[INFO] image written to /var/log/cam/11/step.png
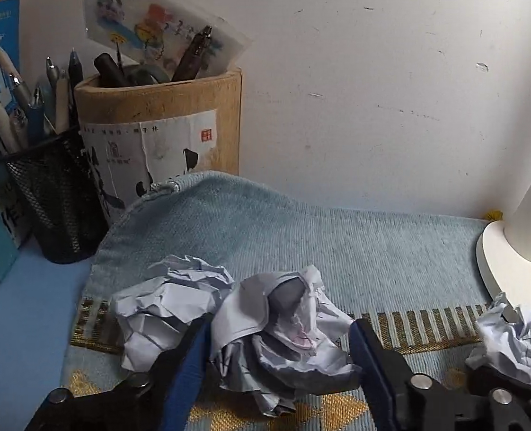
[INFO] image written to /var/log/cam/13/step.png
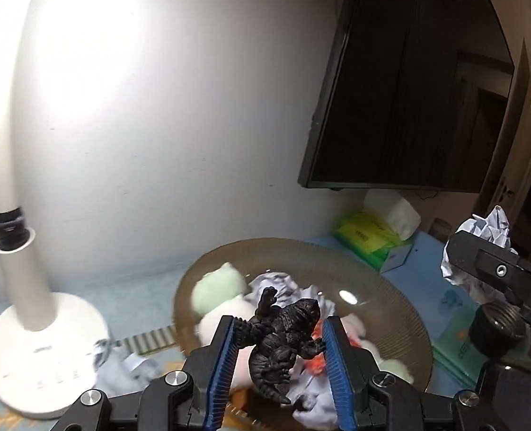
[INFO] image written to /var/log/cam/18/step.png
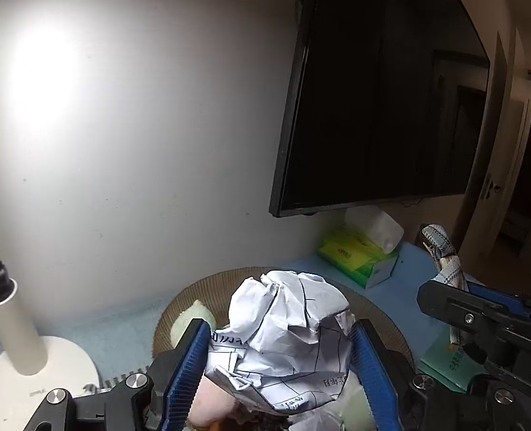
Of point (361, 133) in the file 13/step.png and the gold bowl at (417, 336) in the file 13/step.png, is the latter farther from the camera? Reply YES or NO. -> NO
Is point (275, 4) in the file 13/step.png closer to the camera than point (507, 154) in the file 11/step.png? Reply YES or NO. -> NO
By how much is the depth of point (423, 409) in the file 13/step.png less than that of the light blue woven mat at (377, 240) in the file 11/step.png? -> 15.7 cm
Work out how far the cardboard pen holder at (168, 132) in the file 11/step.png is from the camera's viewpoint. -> about 12.4 cm
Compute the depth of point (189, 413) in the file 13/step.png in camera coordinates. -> about 6.2 cm
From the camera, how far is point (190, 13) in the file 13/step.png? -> about 25.5 cm
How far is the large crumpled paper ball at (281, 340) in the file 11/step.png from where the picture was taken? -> about 9.3 cm
